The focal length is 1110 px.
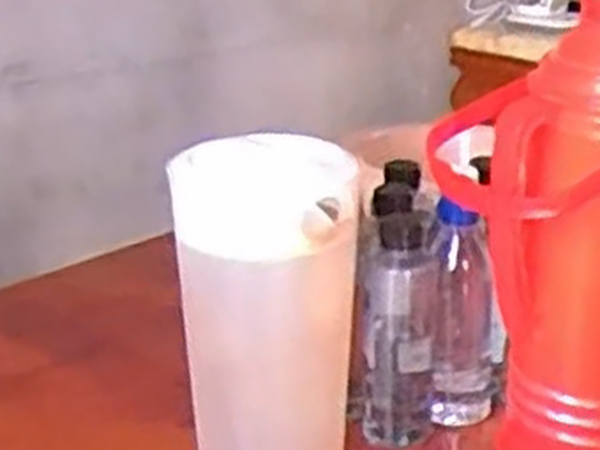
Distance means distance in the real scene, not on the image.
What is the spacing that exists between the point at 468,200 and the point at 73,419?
39.1 centimetres

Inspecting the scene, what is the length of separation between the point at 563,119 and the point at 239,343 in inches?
10.97

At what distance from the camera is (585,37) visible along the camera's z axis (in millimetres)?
713

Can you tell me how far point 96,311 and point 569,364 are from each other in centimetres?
52.2

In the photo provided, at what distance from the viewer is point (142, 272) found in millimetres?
1189

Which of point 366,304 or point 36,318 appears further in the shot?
point 36,318

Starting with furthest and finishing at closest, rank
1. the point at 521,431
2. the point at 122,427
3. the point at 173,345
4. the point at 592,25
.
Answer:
the point at 173,345 → the point at 122,427 → the point at 521,431 → the point at 592,25

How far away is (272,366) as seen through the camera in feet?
2.69

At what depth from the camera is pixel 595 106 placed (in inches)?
28.08

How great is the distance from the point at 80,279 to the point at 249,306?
463 millimetres

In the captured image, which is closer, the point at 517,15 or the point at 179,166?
the point at 179,166

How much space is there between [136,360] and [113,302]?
75mm

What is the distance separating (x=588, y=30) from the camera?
0.71 metres

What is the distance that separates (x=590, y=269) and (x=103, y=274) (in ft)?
1.98

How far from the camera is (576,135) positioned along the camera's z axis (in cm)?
71.5

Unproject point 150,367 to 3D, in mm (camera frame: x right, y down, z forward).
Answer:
(-144, 139, 1104)

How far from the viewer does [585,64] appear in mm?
710

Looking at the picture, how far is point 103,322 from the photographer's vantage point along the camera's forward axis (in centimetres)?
114.4

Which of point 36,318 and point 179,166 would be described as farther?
point 36,318

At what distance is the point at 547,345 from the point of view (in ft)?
2.67

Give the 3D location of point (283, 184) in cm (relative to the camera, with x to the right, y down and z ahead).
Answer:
(-1.1, -2.7, 74.4)

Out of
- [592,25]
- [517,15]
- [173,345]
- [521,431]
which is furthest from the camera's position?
[517,15]

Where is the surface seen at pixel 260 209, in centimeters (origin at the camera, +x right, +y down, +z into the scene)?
(-2.6, -1.1, 74.2)
